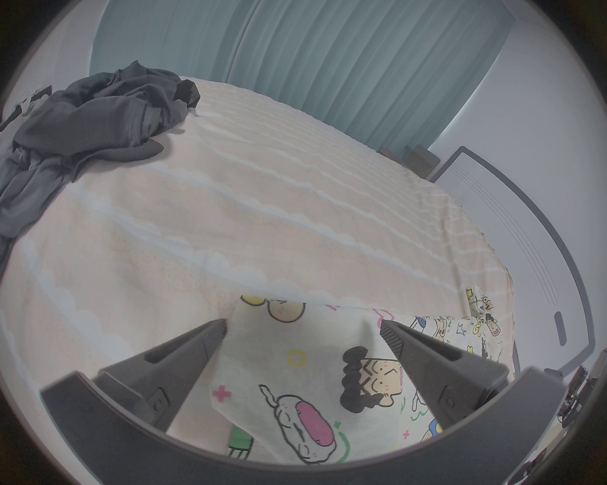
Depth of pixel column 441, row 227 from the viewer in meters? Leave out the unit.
0.438
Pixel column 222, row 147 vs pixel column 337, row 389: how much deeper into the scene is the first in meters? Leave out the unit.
0.126
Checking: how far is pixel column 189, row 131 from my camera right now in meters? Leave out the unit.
0.195
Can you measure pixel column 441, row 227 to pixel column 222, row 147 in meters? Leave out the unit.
0.625
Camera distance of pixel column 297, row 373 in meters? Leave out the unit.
0.082
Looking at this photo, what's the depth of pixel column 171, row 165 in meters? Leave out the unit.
0.141
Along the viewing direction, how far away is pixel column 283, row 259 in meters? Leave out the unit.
0.132
